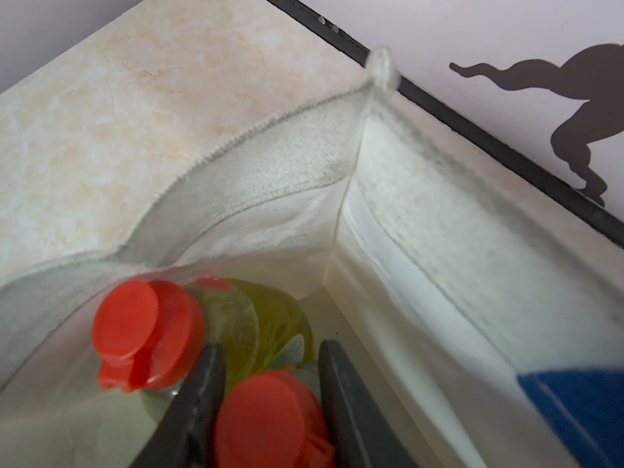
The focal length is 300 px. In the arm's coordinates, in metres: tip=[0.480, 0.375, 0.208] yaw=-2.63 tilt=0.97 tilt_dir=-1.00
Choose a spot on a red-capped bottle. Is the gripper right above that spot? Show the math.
Red-capped bottle: at (268, 419)
Where the gripper would land: (274, 361)
Error right in the image: about 0.000 m
Error up in the image: about -0.012 m
Image right, in the arm's axes = (cos(yaw), sin(yaw)) = (cos(-2.63), sin(-2.63)) = (-0.872, -0.490)
Image up, in the arm's axes = (-sin(yaw), cos(yaw)) = (0.490, -0.872)
Move = error right * image right + error up * image up = 0.000 * (-0.872, -0.490) + (-0.012) * (0.490, -0.872) = (-0.006, 0.010) m
Goal = tip + move = (0.480, 0.375) + (-0.006, 0.010) = (0.474, 0.385) m
Distance to move = sqrt((-0.006)^2 + 0.010^2) = 0.012 m
Lined up (within 0.02 m)? 0.012 < 0.02, so yes
